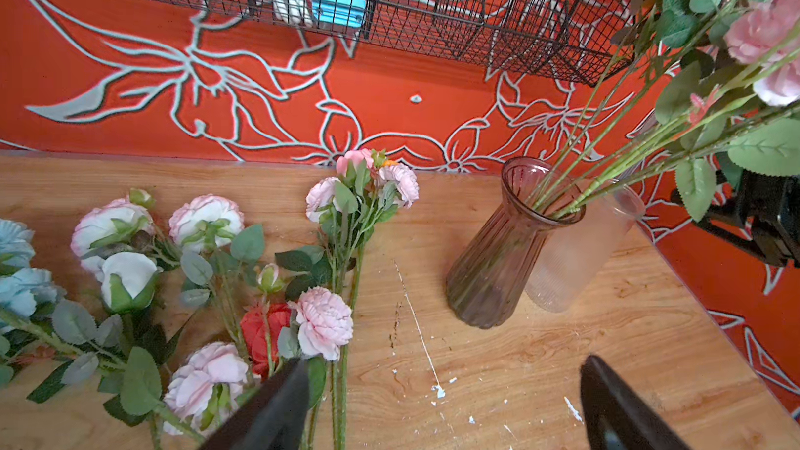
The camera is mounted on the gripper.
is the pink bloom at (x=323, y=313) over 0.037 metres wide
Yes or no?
yes
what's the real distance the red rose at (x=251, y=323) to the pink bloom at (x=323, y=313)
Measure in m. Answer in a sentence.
The distance of the red rose at (x=251, y=323) from the pink bloom at (x=323, y=313) is about 0.080 metres.
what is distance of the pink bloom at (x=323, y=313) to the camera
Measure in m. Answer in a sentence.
The distance between the lens and the pink bloom at (x=323, y=313) is 0.336 metres.
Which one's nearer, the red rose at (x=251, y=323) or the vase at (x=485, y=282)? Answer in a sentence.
Between the red rose at (x=251, y=323) and the vase at (x=485, y=282), the lens is nearest to the red rose.
